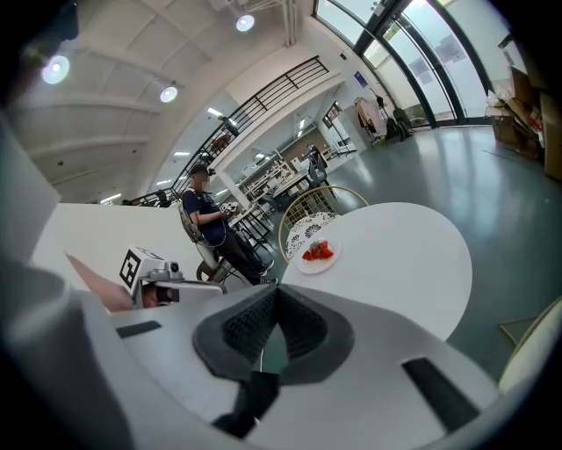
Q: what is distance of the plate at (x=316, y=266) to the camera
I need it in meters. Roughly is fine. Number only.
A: 0.4
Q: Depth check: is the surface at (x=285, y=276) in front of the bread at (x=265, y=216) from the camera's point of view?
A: not visible
